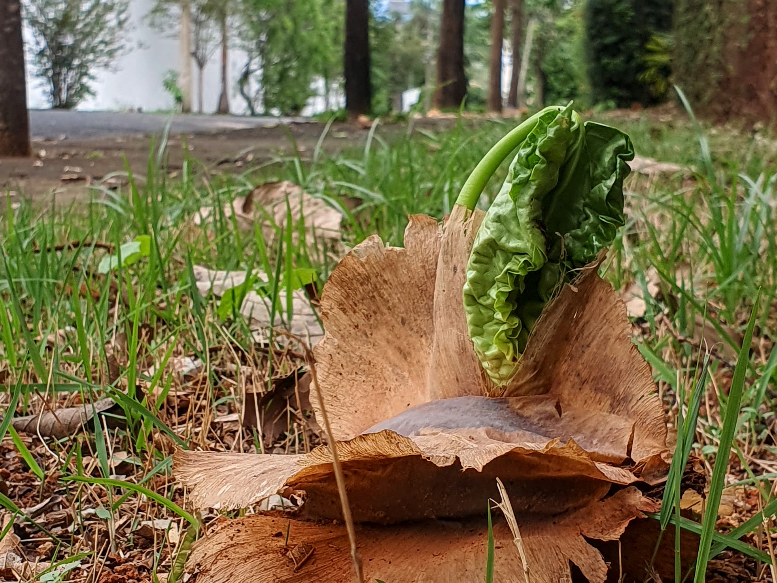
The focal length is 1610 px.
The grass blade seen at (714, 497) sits 9.9 inches from the camera.
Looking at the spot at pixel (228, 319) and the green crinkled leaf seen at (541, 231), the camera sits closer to the green crinkled leaf seen at (541, 231).
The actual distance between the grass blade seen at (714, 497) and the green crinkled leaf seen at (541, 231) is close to 2.0 inches.
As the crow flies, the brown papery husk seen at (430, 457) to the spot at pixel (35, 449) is 3.0 inches.
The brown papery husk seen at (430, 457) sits 9.9 inches from the camera.
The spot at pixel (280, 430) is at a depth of 11.3 inches.
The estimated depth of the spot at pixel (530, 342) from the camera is 10.3 inches.
